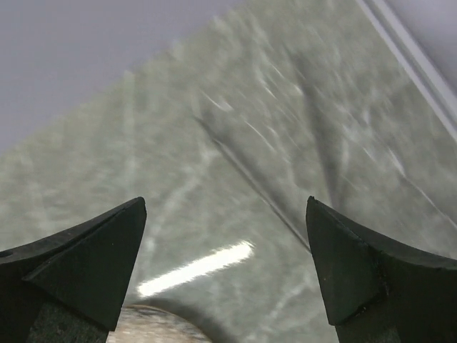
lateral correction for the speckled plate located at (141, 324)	left
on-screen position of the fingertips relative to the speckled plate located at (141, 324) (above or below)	above
